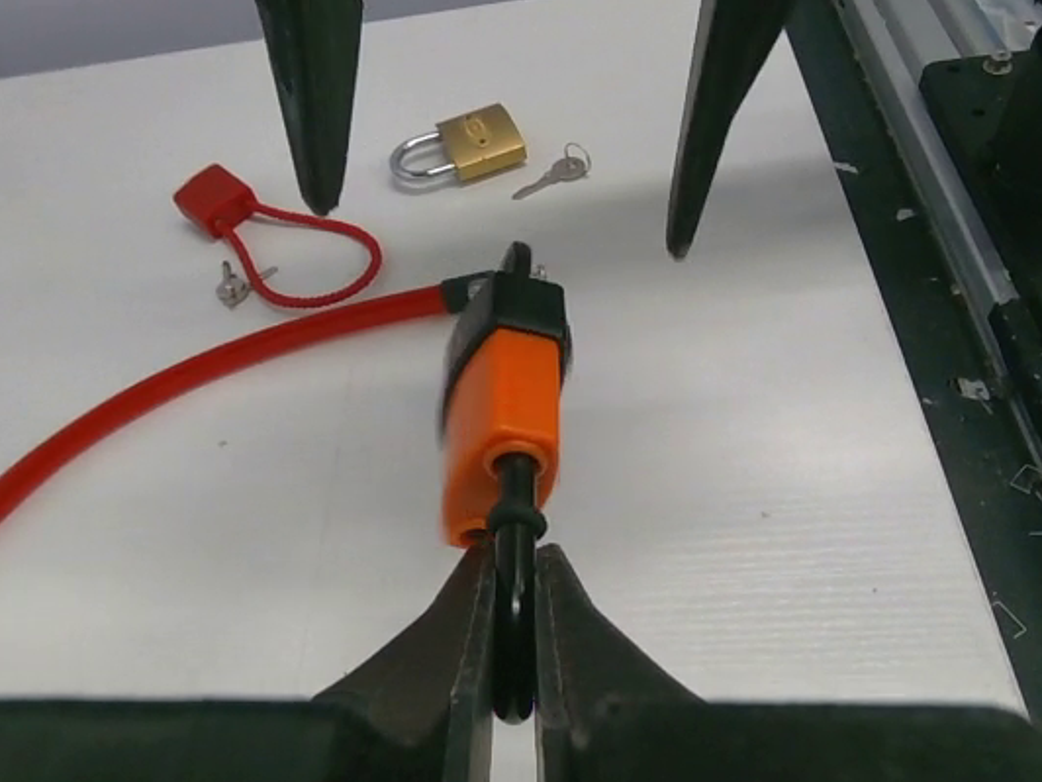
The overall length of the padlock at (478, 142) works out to seven centimetres.
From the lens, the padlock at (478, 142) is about forty-one centimetres away.
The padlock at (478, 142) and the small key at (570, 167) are five centimetres apart.
